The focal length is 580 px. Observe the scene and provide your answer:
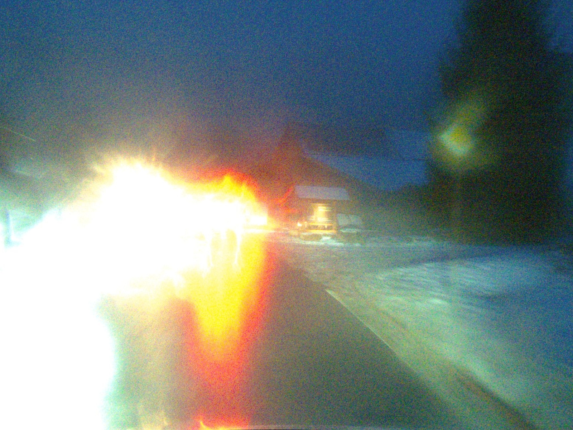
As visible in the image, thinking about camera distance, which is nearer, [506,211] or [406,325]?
[406,325]

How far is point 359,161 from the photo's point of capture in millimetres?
44901

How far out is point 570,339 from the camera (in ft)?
25.2

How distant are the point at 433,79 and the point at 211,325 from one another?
4.56 metres

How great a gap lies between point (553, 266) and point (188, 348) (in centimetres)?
1215

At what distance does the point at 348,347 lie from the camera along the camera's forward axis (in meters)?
6.54

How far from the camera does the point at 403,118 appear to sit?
837cm

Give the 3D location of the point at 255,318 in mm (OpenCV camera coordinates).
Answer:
(-443, 1413, 8271)

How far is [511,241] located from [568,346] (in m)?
19.6

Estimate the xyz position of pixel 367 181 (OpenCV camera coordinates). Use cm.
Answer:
(500, -198, 3575)

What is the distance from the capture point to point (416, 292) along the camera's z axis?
10.0 metres

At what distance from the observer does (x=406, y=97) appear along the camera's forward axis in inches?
331

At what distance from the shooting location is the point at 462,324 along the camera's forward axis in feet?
23.8

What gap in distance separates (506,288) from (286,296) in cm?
598

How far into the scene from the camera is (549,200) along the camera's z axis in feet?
102

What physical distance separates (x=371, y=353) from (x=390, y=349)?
1.04 ft

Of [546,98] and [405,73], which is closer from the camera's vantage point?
[405,73]

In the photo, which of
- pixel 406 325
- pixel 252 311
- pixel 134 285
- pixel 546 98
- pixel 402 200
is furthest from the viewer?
pixel 402 200

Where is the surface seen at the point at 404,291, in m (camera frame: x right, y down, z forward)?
(2.07, 1.27, 10.19)

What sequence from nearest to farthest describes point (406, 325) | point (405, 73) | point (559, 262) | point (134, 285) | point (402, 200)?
point (406, 325) → point (405, 73) → point (134, 285) → point (559, 262) → point (402, 200)

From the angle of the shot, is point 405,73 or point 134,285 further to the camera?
point 134,285

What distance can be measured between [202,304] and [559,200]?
26.3 m

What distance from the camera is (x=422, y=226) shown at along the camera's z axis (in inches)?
1109
